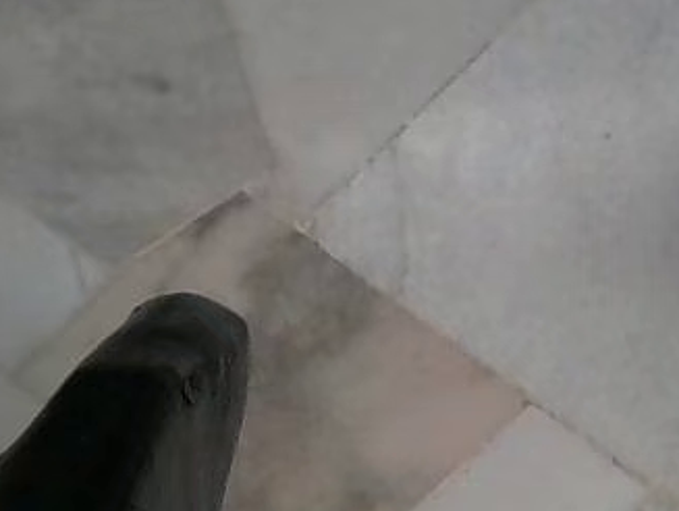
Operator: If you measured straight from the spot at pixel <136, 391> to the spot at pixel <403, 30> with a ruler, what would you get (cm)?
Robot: 59.6cm
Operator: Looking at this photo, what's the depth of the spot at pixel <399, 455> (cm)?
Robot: 68.6cm
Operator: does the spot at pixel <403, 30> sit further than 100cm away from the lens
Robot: nope
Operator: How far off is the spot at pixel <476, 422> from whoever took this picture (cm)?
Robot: 65.4cm
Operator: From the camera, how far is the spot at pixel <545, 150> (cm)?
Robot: 60.7cm
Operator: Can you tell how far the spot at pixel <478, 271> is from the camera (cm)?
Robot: 63.7cm
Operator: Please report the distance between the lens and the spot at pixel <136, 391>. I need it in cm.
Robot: 7.3cm
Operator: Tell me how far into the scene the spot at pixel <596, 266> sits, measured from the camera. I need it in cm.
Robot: 60.1cm
